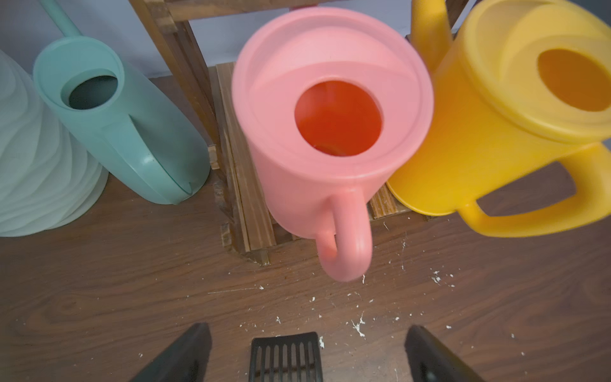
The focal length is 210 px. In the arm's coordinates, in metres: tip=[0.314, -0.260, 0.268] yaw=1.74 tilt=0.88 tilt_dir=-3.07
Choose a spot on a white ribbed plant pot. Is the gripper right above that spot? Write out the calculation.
White ribbed plant pot: at (54, 178)
Spot straight below the gripper: (285, 310)
Gap right in the image ≈ -0.318 m
Gap up in the image ≈ 0.154 m
Image right, in the arm's axes = (cos(yaw), sin(yaw)) = (cos(1.74), sin(1.74)) = (-0.168, 0.986)
Image up, in the arm's axes = (-sin(yaw), cos(yaw)) = (-0.986, -0.168)
Move = gap right * image right + gap up * image up = -0.318 * (-0.168, 0.986) + 0.154 * (-0.986, -0.168) = (-0.098, -0.339) m
New position = tip + move = (0.314, -0.260) + (-0.098, -0.339) = (0.216, -0.599) m
Distance to move = sqrt((-0.098)^2 + (-0.339)^2) = 0.353 m
Lined up (within 0.02 m)? 0.353 >= 0.02, so no
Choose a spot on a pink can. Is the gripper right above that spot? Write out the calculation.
Pink can: at (332, 88)
Spot straight below the gripper: (285, 310)
Gap right in the image ≈ 0.009 m
Gap up in the image ≈ 0.100 m
Image right, in the arm's axes = (cos(yaw), sin(yaw)) = (cos(1.74), sin(1.74)) = (-0.168, 0.986)
Image up, in the arm's axes = (-sin(yaw), cos(yaw)) = (-0.986, -0.168)
Move = gap right * image right + gap up * image up = 0.009 * (-0.168, 0.986) + 0.100 * (-0.986, -0.168) = (-0.100, -0.008) m
New position = tip + move = (0.314, -0.260) + (-0.100, -0.008) = (0.214, -0.268) m
Distance to move = sqrt((-0.100)^2 + (-0.008)^2) = 0.100 m
Lined up (within 0.02 m)? 0.100 >= 0.02, so no
